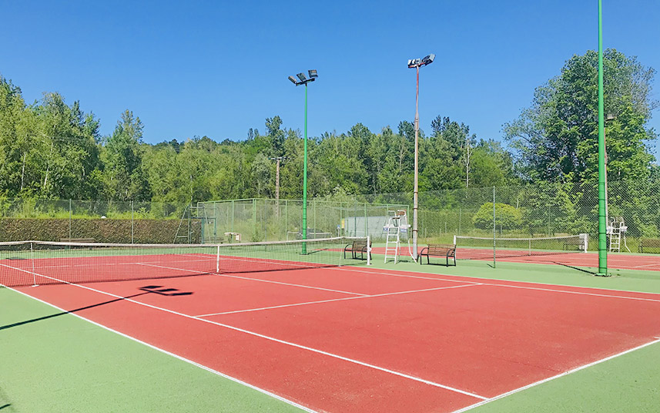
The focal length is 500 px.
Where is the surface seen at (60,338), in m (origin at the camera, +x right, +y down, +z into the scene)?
(-3.45, 1.69, 6.36)

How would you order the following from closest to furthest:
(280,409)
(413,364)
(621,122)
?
(280,409)
(413,364)
(621,122)

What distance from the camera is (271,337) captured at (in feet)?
21.3

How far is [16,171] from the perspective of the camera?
36438 mm

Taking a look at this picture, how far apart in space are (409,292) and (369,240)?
784 cm

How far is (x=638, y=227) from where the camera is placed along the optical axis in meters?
27.2

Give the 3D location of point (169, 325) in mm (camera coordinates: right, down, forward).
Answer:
(-2327, 1728, 7215)

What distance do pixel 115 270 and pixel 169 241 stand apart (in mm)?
17432

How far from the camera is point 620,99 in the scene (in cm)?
4159

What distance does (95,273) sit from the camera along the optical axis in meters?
15.1

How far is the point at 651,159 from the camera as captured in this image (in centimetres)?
3944

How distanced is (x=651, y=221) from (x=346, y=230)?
18.5 m

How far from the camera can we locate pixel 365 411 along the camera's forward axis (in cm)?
393

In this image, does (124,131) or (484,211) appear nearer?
(484,211)

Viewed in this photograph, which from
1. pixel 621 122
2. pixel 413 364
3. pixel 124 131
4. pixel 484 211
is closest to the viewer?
pixel 413 364

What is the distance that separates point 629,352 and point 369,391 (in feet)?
11.4

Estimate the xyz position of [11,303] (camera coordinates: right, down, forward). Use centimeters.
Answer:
(-584, 179, 912)

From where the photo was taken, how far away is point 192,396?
13.8 feet

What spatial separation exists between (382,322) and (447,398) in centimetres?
336

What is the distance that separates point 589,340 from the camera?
639cm

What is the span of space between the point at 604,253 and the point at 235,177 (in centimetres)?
5247

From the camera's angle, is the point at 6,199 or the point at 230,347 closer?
the point at 230,347

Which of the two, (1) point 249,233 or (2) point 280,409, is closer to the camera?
(2) point 280,409
